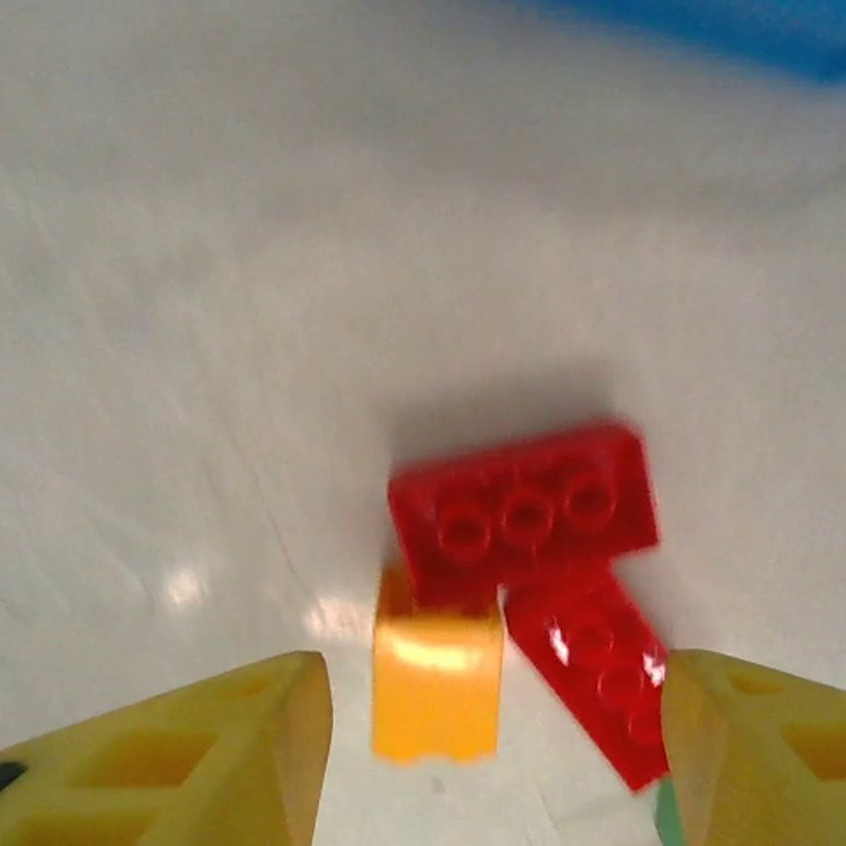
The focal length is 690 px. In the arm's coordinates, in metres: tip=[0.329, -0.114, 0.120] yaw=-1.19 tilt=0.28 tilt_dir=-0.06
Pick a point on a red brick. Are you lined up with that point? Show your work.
Red brick: pixel (526, 512)
Spot straight below the gripper: (451, 504)
Offset right in the picture: about 0.019 m
Offset up in the picture: about -0.003 m
Picture right, in the arm's axes = (cos(yaw), sin(yaw)) = (cos(-1.19), sin(-1.19)) = (0.372, -0.928)
Picture up, in the arm's axes = (-sin(yaw), cos(yaw)) = (0.928, 0.372)
Move = offset right * picture right + offset up * picture up = 0.019 * (0.372, -0.928) + (-0.003) * (0.928, 0.372) = (0.004, -0.019) m
New position = tip + move = (0.329, -0.114) + (0.004, -0.019) = (0.333, -0.133) m
Length of the move = sqrt(0.004^2 + (-0.019)^2) = 0.019 m
Lined up (within 0.02 m)? 0.019 < 0.02, so yes
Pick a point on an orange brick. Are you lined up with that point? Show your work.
Orange brick: pixel (437, 684)
Spot straight below the gripper: (451, 504)
Offset right in the picture: about -0.005 m
Offset up in the picture: about -0.043 m
Picture right, in the arm's axes = (cos(yaw), sin(yaw)) = (cos(-1.19), sin(-1.19)) = (0.372, -0.928)
Picture up, in the arm's axes = (-sin(yaw), cos(yaw)) = (0.928, 0.372)
Move = offset right * picture right + offset up * picture up = -0.005 * (0.372, -0.928) + (-0.043) * (0.928, 0.372) = (-0.042, -0.011) m
New position = tip + move = (0.329, -0.114) + (-0.042, -0.011) = (0.287, -0.125) m
Length of the move = sqrt((-0.042)^2 + (-0.011)^2) = 0.043 m
Lined up (within 0.02 m)? 0.043 >= 0.02, so no
